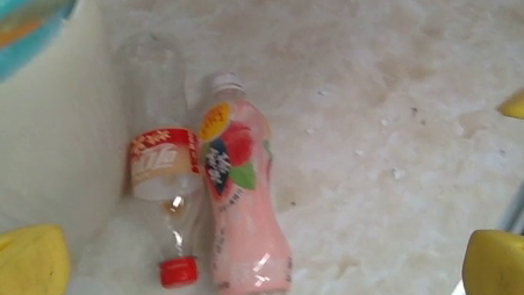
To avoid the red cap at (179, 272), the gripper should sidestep right.
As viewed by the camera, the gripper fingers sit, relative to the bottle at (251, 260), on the right.
